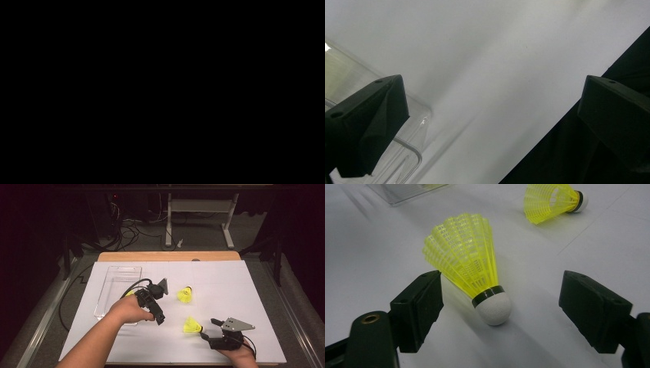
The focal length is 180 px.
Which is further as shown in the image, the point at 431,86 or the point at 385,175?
the point at 385,175

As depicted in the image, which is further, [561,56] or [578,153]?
[578,153]

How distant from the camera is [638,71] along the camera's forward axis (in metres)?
0.283

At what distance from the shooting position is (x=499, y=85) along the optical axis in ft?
0.655

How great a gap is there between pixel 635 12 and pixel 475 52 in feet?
0.614

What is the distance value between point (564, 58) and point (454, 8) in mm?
131

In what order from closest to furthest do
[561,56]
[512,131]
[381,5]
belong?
[381,5] < [561,56] < [512,131]

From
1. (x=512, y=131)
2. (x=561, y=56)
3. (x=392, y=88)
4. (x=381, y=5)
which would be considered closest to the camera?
(x=392, y=88)

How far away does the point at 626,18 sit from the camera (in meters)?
0.203

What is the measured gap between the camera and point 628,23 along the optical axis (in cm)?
20.5

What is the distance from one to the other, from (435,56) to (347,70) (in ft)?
0.275

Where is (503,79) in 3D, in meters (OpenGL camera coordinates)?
(0.017, 0.014, -0.199)

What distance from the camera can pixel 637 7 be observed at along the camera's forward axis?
7.89 inches

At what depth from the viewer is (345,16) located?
0.499 feet

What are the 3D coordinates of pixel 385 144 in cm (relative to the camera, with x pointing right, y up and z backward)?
(-4.3, -2.2, -7.3)

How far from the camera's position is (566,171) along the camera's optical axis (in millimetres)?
297

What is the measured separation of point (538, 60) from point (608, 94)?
127mm

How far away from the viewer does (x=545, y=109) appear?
22.1cm

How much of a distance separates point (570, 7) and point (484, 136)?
0.566 feet

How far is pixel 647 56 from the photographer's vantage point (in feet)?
0.906

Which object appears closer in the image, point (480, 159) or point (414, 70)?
point (414, 70)

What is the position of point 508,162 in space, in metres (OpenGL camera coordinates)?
(0.028, -0.094, -0.237)

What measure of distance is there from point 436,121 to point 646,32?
306 millimetres
